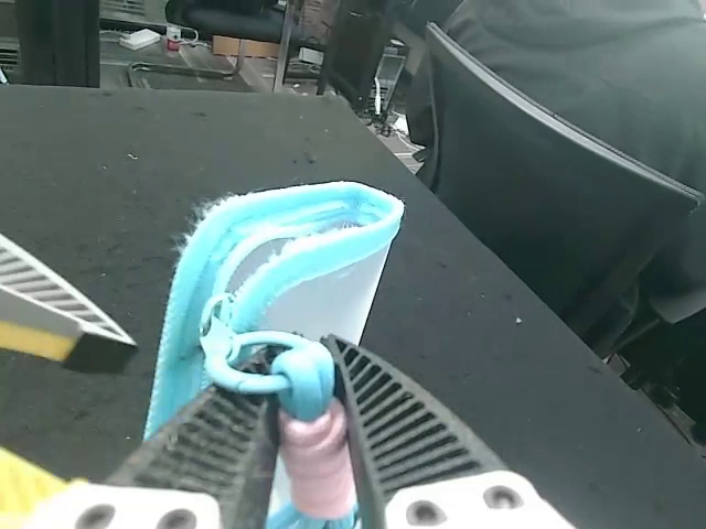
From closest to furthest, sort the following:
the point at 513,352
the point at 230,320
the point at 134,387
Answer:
the point at 230,320
the point at 134,387
the point at 513,352

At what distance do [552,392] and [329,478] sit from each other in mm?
371

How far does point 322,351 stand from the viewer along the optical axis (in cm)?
11.6

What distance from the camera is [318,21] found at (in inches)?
83.21

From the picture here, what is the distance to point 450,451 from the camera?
0.09m

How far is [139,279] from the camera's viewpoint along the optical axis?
1.259 ft

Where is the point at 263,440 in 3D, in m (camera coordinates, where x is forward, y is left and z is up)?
(0.097, 0.016, -0.035)

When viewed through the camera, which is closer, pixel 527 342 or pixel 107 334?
pixel 107 334

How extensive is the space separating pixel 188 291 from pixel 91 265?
28.1cm

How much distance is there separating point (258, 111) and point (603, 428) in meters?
0.50

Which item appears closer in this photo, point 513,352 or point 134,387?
point 134,387

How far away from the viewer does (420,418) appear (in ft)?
0.32

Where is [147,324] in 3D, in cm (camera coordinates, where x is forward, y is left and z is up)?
(35.9, 14.2, -4.6)

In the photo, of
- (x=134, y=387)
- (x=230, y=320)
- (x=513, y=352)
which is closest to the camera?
(x=230, y=320)

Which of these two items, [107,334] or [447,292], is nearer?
[107,334]

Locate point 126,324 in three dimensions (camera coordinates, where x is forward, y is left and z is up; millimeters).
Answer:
(354, 154, -45)

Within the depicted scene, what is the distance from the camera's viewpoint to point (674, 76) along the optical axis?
574mm

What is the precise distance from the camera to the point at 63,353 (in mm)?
156

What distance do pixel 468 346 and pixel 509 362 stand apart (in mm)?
39

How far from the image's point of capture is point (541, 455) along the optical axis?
15.11 inches

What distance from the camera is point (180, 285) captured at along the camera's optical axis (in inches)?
5.53

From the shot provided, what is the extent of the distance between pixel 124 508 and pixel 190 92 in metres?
0.60

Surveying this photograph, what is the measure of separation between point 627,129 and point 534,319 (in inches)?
10.68
